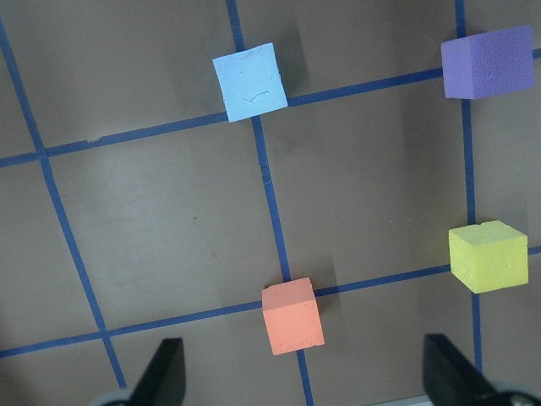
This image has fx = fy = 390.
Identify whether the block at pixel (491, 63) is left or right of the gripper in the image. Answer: Pretty sure it's right.
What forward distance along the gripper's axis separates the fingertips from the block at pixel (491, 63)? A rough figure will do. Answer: 9in more.
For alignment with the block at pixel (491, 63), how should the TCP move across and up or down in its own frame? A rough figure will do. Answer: Shift 8in to the right and 7in up.
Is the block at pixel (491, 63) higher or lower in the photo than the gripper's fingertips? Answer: The block at pixel (491, 63) is higher in the photo.
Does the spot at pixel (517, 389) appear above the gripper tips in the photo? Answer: No.
